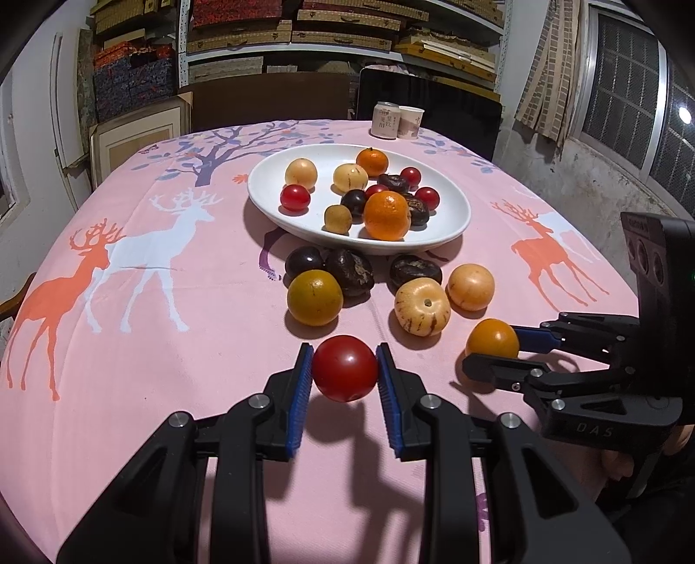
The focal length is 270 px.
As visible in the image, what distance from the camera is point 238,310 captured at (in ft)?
0.61

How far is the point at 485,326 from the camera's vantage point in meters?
0.15

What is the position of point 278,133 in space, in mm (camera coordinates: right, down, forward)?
(-151, -352, 531)

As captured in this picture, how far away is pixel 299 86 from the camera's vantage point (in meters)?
1.07

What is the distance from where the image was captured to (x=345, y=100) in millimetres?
1177

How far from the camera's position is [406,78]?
107.0cm

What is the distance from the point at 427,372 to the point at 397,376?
0.08 m

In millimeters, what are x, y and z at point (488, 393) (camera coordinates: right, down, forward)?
(100, 74, 154)

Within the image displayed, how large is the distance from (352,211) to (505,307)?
0.574 ft

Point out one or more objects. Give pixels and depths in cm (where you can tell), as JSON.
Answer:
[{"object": "pink deer tablecloth", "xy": [174, 347], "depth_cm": 15.2}, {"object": "can", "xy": [385, 120], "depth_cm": 53.8}, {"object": "striped pale fruit", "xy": [422, 307], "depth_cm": 16.9}, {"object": "small red tomato", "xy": [345, 369], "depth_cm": 10.4}, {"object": "yellow-orange fruit", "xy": [315, 297], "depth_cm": 16.5}, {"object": "white oval plate", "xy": [269, 204]}]

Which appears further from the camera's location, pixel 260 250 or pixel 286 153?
pixel 286 153

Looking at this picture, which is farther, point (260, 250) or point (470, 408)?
point (260, 250)

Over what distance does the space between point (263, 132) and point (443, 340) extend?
592 millimetres

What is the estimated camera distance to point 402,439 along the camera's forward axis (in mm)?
67

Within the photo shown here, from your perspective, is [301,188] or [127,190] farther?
[127,190]

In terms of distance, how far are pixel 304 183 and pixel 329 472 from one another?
28.0 cm

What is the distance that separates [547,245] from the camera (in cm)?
30.9

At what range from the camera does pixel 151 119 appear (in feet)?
2.89
